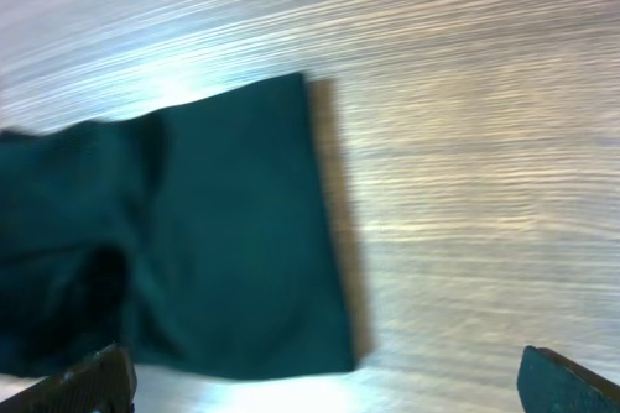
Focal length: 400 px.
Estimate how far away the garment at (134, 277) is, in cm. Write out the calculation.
True size ≈ 18.9 cm
Edges: (106, 123), (150, 363)
Size in the image = √((150 - 106)² + (363 - 123)²) = 244 px
Depth = focal length · true size / size in the image = 400 · 18.9 / 244 = 31.0 cm
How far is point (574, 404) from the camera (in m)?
0.075
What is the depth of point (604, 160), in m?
0.207
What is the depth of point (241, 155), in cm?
26.7
